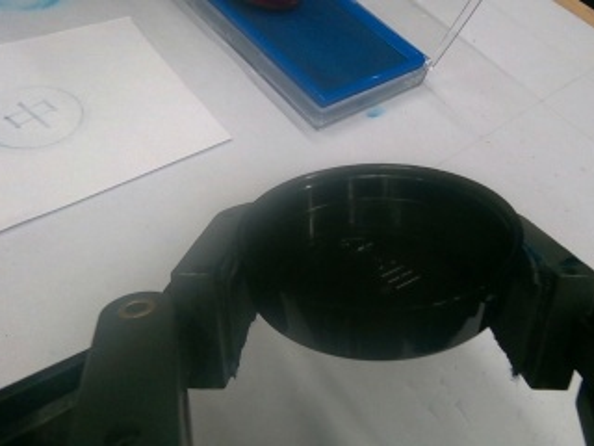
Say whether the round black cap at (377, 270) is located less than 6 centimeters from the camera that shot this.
no

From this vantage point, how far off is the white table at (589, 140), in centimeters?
23.7 centimeters

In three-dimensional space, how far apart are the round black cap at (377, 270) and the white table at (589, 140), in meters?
0.221 meters

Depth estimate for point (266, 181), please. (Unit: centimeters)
18.3 centimeters

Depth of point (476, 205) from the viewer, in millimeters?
102 millimeters

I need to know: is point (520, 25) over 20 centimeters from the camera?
yes

